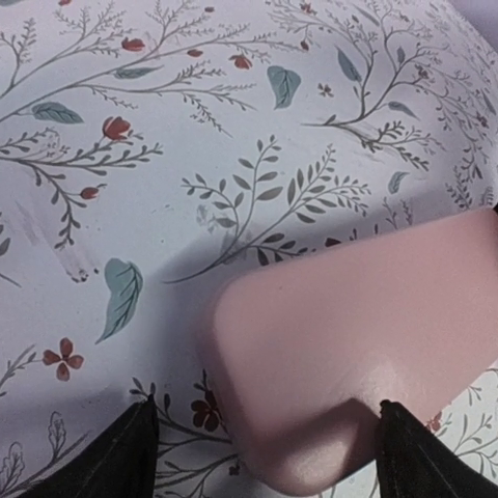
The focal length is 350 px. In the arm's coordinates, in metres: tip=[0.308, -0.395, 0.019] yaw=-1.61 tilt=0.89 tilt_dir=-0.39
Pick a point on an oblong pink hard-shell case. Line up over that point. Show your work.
Oblong pink hard-shell case: pixel (399, 316)
Going straight down, the gripper lands at: (265, 422)
Offset right in the image ≈ 0.042 m
Offset up in the image ≈ 0.031 m
Image right, in the arm's axes = (cos(yaw), sin(yaw)) = (cos(-1.61), sin(-1.61)) = (-0.039, -0.999)
Image up, in the arm's axes = (-sin(yaw), cos(yaw)) = (0.999, -0.039)
Move = offset right * image right + offset up * image up = 0.042 * (-0.039, -0.999) + 0.031 * (0.999, -0.039) = (0.029, -0.043) m
Goal = tip + move = (0.308, -0.395) + (0.029, -0.043) = (0.337, -0.438) m
Length of the move = sqrt(0.029^2 + (-0.043)^2) = 0.052 m
Lined up already (within 0.02 m)? 0.052 >= 0.02, so no
